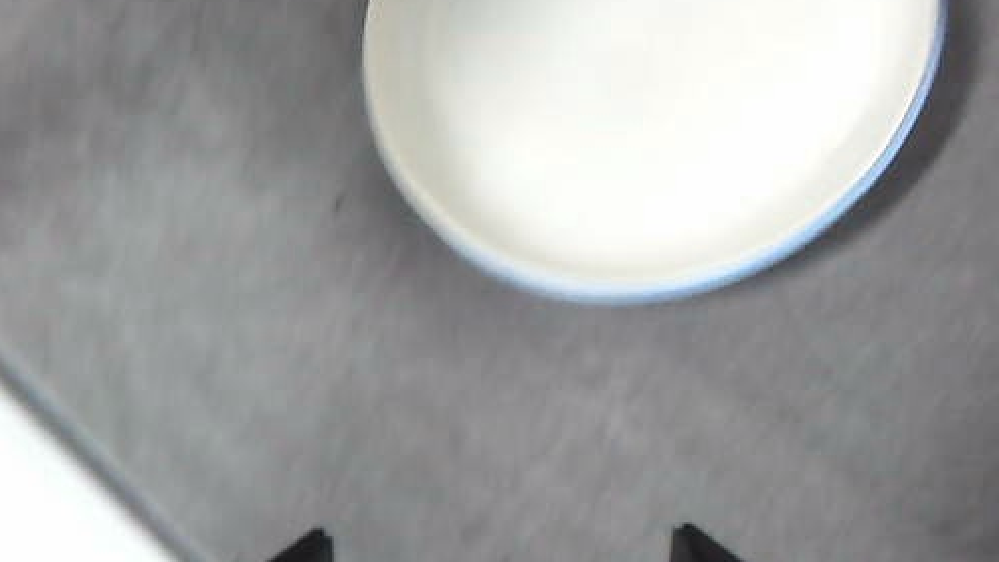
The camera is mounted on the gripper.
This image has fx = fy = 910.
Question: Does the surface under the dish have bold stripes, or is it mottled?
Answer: It is mottled, with soft, blurry patches and no bold stripes.

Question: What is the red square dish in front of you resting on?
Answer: The dish is not red or square; it is a round white one with a blue outside, and it rests on a grey surface.

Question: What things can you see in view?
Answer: A dish, a grey surface, a white area at the corner, and two dark gripper tips

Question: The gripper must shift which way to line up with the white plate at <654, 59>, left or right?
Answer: Right, that's it.

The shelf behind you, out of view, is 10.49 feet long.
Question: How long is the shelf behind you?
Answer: 10.49 feet

